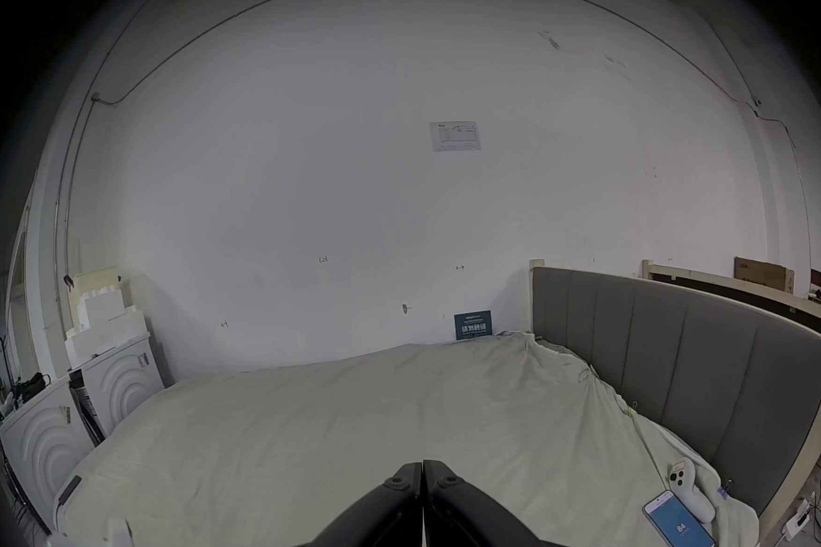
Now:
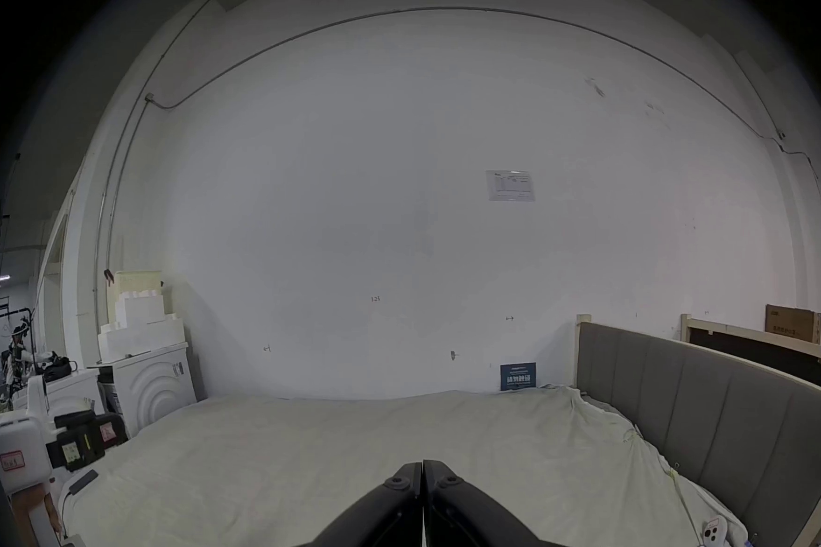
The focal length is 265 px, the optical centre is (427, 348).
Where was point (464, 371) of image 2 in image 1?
[417, 323]
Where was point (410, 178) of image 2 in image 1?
[350, 136]
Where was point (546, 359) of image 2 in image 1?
[501, 307]
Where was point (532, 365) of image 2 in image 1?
[486, 313]
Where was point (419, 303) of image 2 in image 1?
[367, 259]
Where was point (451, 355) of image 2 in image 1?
[402, 308]
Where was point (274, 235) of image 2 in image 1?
[220, 211]
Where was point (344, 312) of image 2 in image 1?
[293, 276]
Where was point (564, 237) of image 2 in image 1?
[512, 184]
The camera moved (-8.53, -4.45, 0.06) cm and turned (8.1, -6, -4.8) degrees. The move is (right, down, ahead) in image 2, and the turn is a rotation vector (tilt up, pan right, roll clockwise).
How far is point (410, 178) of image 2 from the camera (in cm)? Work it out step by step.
Same point in image 1: (350, 136)
Lens distortion: too large to triangulate
Estimated depth ≈ 108.2 cm
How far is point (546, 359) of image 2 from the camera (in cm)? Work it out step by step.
Same point in image 1: (501, 307)
Lens distortion: too large to triangulate
Estimated depth ≈ 120.8 cm
